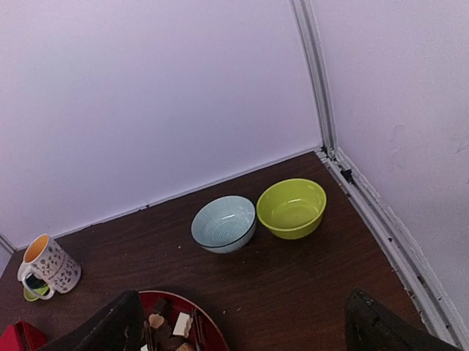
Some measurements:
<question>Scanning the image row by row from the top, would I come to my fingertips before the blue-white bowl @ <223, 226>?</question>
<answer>Nope.</answer>
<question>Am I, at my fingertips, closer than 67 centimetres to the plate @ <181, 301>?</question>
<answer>yep</answer>
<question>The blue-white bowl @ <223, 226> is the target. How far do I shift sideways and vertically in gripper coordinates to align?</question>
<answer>The gripper should go 3 centimetres left and 17 centimetres down.</answer>
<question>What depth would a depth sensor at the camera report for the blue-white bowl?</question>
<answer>The camera is 43 centimetres from the blue-white bowl.</answer>
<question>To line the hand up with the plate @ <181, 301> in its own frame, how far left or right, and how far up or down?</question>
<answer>The sideways and vertical offset from the gripper's axis to the plate @ <181, 301> is 9 centimetres left and 22 centimetres down.</answer>
